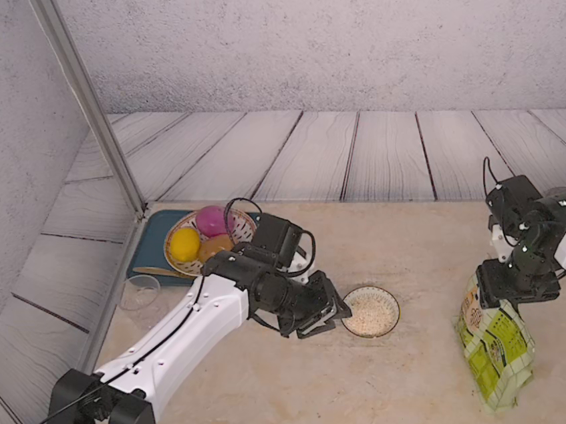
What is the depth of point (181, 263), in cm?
107.8
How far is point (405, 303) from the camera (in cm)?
105.2
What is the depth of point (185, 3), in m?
0.910
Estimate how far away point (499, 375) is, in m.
0.832
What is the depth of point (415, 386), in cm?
93.5
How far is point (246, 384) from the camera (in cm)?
94.1
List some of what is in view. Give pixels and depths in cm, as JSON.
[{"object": "teal placemat", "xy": [148, 251], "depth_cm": 113.7}, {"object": "yellow toy lemon", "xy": [185, 242], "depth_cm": 109.4}, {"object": "patterned fruit plate", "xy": [243, 220], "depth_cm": 116.2}, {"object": "magenta toy fruit", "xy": [211, 220], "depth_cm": 111.7}, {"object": "clear drinking glass", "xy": [137, 292], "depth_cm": 103.0}]
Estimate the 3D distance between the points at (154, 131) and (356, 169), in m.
0.460
